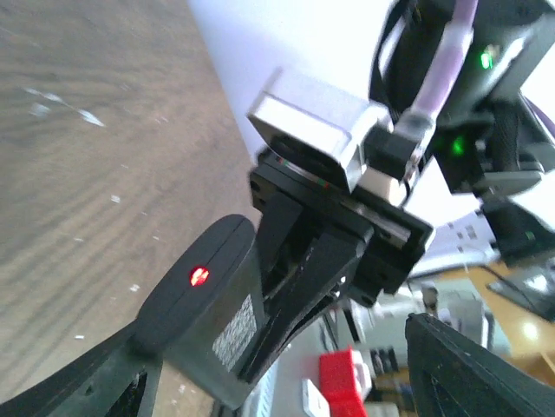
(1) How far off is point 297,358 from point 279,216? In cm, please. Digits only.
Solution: 54.5
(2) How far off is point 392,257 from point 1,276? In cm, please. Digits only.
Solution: 21.5
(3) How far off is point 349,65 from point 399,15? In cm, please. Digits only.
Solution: 53.9
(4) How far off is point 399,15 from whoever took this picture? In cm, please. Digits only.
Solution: 17.7
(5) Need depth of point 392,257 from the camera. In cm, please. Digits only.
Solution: 18.0
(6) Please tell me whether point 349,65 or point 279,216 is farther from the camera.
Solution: point 349,65
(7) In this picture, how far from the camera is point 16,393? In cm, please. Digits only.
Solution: 17.8
